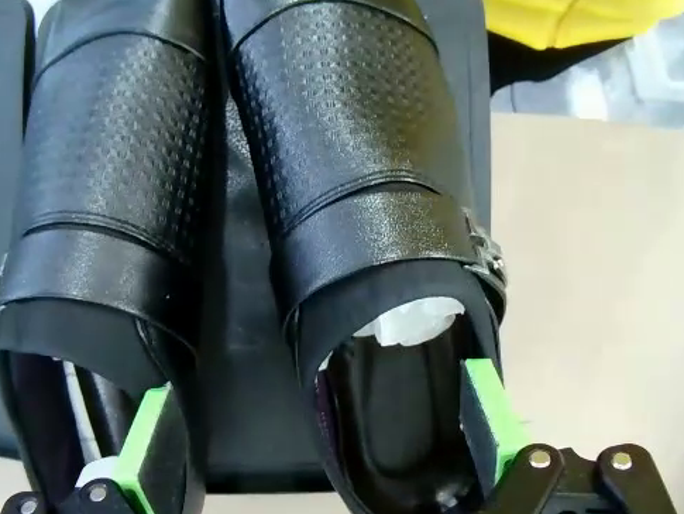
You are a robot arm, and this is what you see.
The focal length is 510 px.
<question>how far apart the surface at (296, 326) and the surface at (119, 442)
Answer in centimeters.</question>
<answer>11.4 centimeters.</answer>
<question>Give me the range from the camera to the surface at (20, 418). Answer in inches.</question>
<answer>6.3 inches.</answer>
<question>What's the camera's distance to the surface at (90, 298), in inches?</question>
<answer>5.1 inches.</answer>
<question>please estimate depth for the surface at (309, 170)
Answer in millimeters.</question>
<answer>148 millimeters.</answer>
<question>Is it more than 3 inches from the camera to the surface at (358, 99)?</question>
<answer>Yep.</answer>
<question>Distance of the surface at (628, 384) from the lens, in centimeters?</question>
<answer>32.6 centimeters.</answer>
